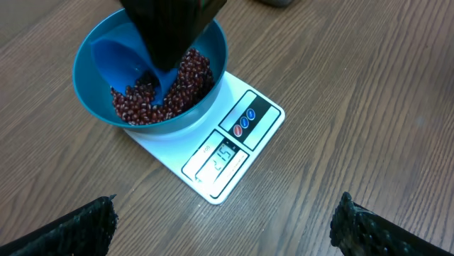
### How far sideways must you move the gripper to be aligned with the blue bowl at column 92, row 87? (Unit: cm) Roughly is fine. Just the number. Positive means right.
-15

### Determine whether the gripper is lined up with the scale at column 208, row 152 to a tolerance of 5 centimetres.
No

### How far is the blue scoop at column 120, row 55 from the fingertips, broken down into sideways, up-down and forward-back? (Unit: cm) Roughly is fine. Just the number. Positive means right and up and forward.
[-12, 3, 19]

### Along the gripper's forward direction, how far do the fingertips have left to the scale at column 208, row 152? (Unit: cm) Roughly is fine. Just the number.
17

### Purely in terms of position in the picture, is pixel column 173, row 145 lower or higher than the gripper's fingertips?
Higher

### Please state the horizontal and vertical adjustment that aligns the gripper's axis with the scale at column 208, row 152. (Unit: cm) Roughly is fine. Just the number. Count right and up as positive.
[-2, -8]

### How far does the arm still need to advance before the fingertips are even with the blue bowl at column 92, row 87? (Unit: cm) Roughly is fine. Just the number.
18

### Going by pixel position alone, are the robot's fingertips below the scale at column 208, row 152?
Yes

